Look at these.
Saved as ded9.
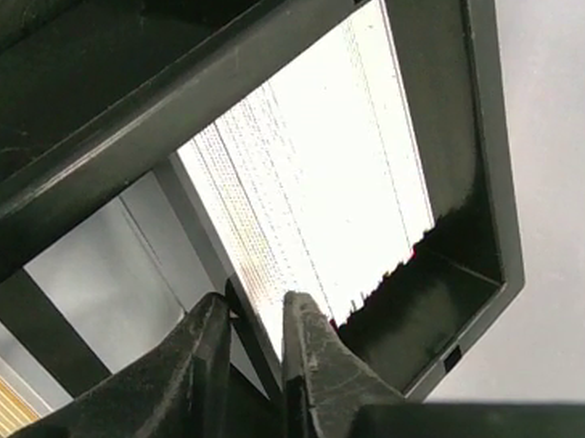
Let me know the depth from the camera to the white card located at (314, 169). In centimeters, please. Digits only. 16.0
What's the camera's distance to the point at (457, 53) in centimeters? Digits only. 15.5
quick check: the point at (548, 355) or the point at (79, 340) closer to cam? point at (79, 340)
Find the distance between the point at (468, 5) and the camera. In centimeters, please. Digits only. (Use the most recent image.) 14.5
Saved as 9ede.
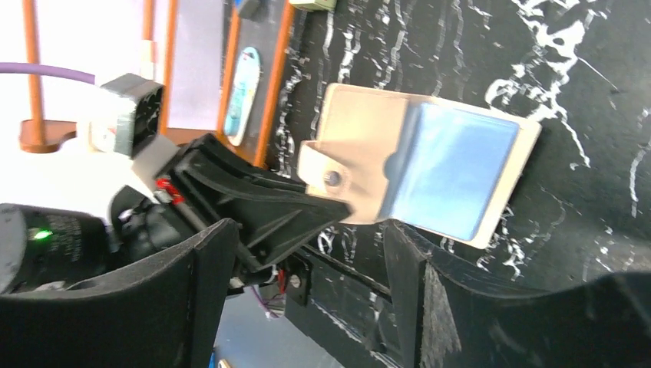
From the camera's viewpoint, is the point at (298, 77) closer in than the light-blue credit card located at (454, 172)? Nope.
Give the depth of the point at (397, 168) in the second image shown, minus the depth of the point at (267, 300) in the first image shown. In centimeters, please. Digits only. 8.1
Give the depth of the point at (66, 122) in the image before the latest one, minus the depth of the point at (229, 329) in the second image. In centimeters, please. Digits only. -58.5
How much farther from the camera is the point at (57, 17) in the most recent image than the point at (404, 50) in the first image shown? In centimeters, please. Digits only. 32.2
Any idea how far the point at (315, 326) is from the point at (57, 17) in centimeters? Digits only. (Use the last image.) 58.7
